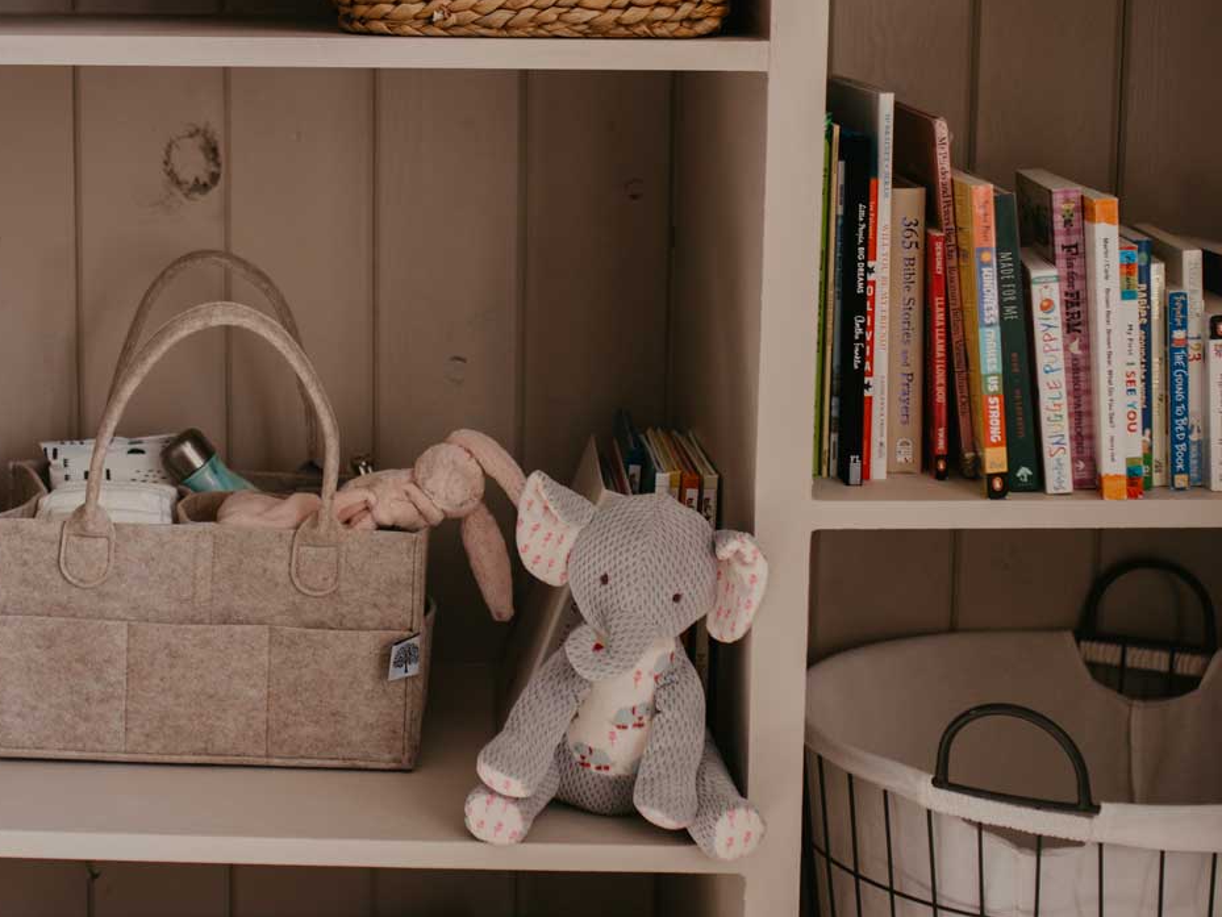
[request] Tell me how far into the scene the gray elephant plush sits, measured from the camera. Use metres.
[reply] 2.04 metres
